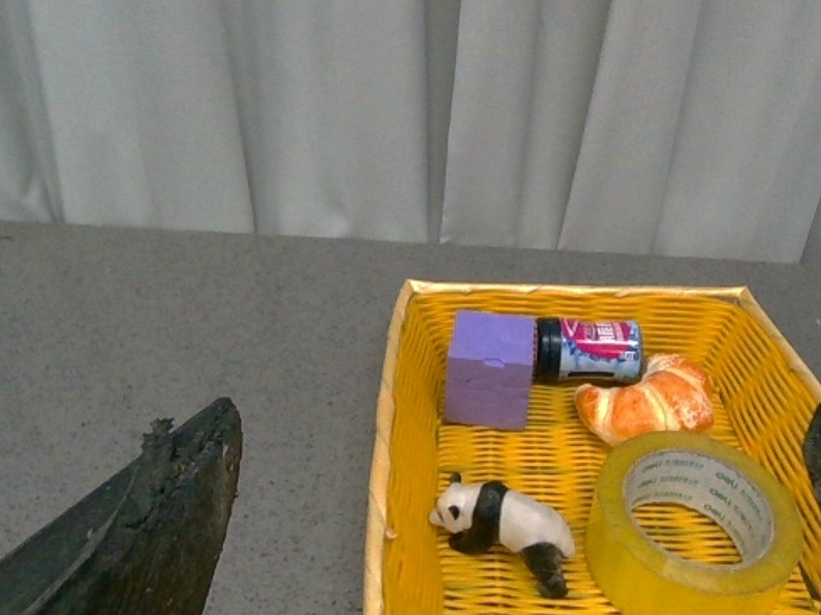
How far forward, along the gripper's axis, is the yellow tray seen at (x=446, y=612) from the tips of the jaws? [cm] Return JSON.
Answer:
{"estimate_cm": 15.1}
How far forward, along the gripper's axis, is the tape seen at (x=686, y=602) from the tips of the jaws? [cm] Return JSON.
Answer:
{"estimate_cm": 13.7}
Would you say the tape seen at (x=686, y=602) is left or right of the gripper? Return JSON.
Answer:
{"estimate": "right"}
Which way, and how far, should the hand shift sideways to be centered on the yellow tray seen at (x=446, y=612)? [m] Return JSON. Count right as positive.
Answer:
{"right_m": -0.014}
